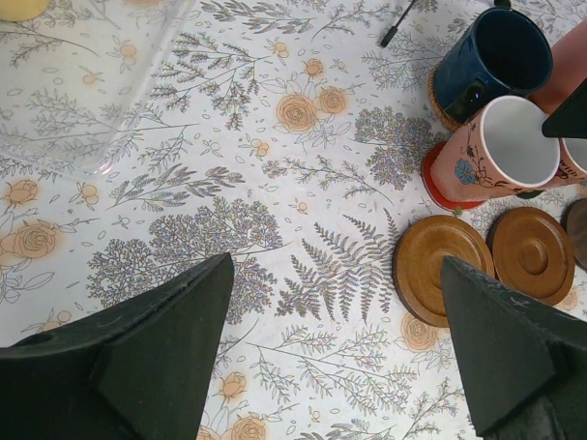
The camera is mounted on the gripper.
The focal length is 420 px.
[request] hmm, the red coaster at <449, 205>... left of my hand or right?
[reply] I'm going with right.
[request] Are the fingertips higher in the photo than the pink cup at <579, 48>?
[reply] No.
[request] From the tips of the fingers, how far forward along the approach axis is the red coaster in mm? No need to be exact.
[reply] About 200 millimetres, forward only.
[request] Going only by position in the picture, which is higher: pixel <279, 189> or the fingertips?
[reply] Pixel <279, 189> is higher in the picture.
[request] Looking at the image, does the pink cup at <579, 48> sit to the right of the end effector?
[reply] Yes
